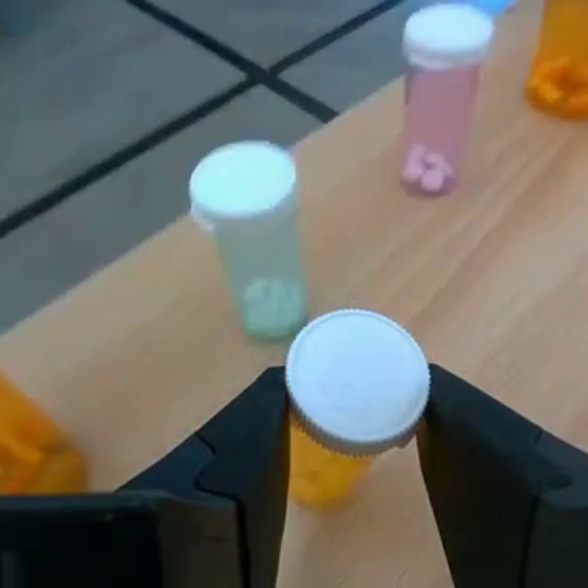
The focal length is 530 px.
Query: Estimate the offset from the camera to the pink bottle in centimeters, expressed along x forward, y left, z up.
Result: (16.4, -4.6, 8.5)
